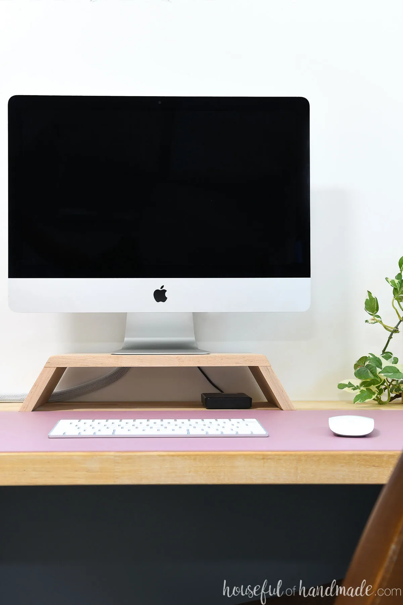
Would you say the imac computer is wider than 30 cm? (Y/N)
Y
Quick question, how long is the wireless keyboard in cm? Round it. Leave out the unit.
29
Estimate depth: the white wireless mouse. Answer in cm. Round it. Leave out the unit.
92
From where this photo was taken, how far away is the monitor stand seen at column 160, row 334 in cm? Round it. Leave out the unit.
117
